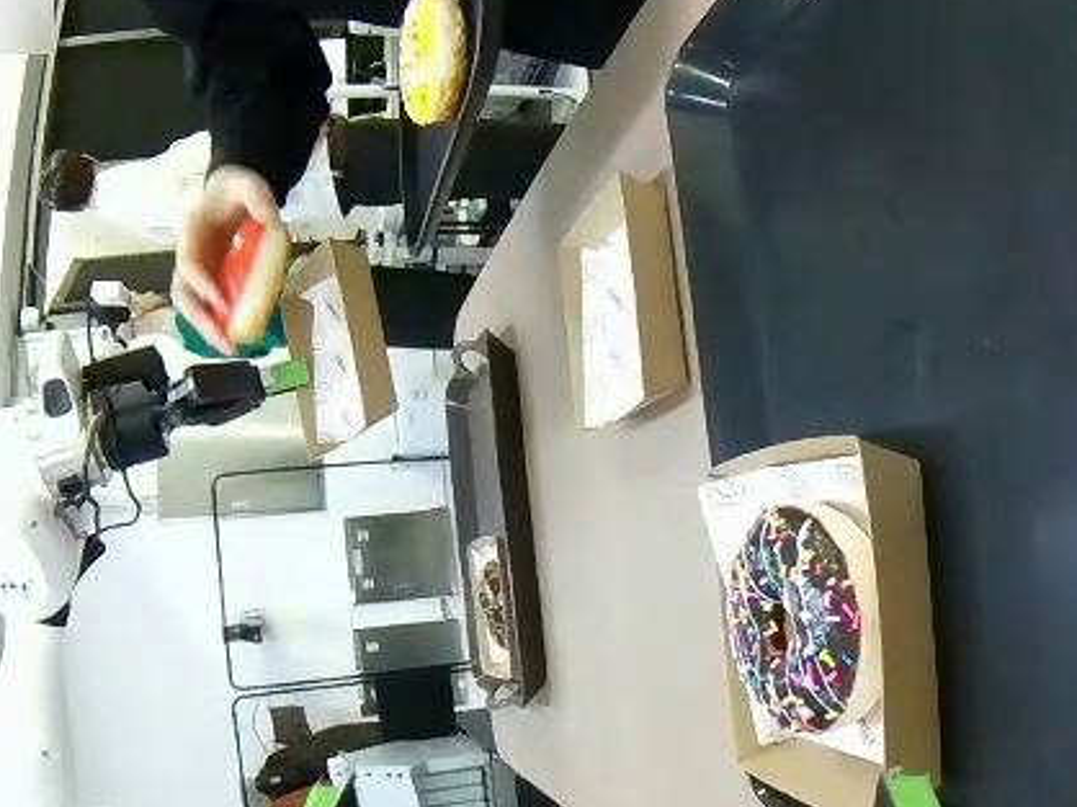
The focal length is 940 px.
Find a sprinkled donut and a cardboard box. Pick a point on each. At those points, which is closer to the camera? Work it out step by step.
Sprinkled donut: pixel (805, 625), depth ≈ 35.5 cm
Cardboard box: pixel (328, 300), depth ≈ 64.0 cm
Comparison: 35.5 < 64.0
Closer to the camera: sprinkled donut
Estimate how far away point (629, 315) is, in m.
0.595
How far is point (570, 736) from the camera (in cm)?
84.0
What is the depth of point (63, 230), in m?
3.657
